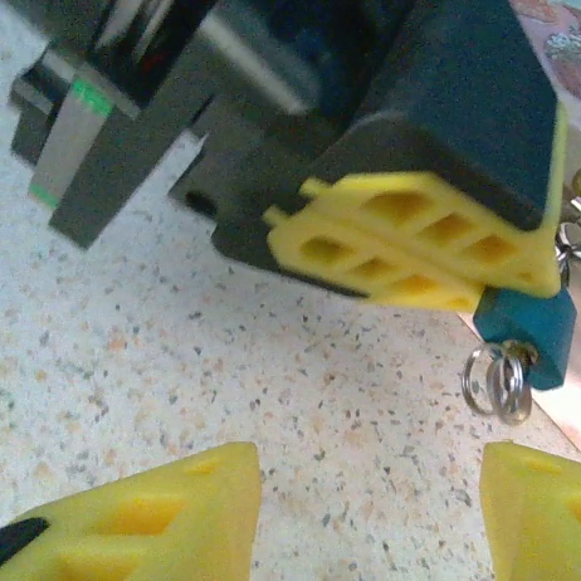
Q: Would the horizontal pixel coordinate of the centre be larger than that of the small teal padlock located at (x=531, y=331)?
1) yes 2) no
A: 2
Q: In normalised coordinates running from -1 at the right edge to +1 at the left edge, is the small teal padlock located at (x=531, y=331)'s horizontal coordinate positive or negative?
1) positive 2) negative
A: 2
